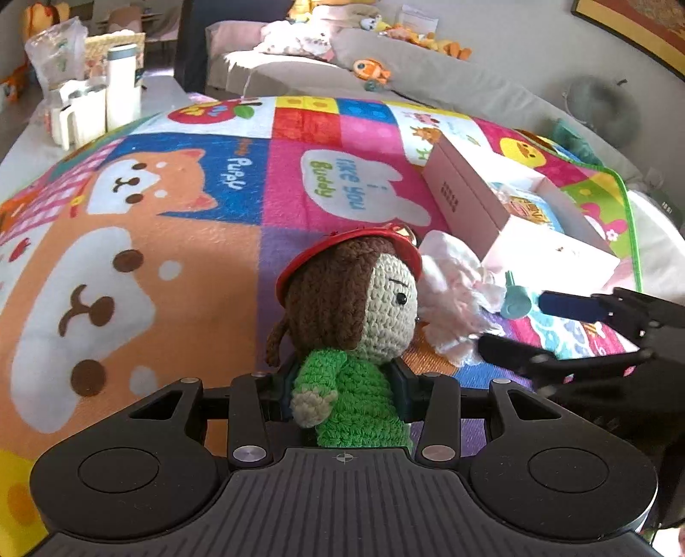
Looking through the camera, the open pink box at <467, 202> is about 11.5 inches away.
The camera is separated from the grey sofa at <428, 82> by 48.3 inches.
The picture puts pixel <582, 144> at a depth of 29.9 inches.
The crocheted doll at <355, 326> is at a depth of 4.5 inches.
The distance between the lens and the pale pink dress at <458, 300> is 7.2 inches.
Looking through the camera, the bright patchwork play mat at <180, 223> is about 8.6 inches away.
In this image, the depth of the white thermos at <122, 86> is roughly 17.3 inches.
